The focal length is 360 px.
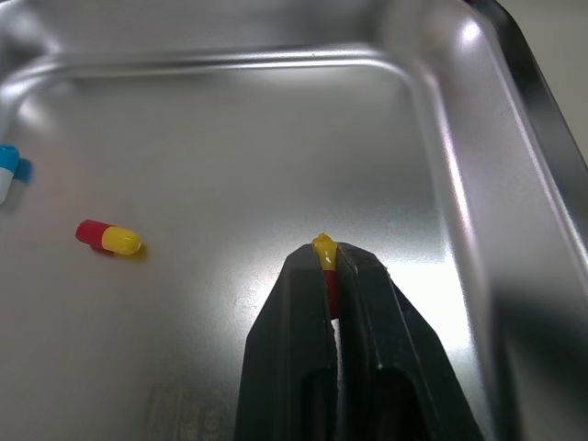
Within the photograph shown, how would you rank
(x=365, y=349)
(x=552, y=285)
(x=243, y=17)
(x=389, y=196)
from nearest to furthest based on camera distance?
(x=365, y=349) → (x=552, y=285) → (x=389, y=196) → (x=243, y=17)

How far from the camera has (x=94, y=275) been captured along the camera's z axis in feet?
0.358

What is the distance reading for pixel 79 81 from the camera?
0.149 m

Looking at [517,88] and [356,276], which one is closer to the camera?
[356,276]

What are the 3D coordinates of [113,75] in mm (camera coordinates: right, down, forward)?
(-78, -59, 149)

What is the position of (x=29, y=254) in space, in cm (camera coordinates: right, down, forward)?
(-8.7, 1.2, 11.4)

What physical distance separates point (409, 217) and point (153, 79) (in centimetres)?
11.5

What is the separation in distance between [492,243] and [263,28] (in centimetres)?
11.3

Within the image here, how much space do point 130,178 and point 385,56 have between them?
10.4cm

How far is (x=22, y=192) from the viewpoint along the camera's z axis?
0.415 ft

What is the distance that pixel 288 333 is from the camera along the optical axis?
6.5cm

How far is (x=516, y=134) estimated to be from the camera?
9.8 cm

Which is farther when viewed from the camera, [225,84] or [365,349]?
[225,84]

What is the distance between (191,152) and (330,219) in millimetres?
56

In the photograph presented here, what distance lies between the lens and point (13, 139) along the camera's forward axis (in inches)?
5.46

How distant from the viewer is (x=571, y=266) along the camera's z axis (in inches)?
3.17

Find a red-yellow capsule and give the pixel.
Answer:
(324, 262)

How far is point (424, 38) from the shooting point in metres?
0.130
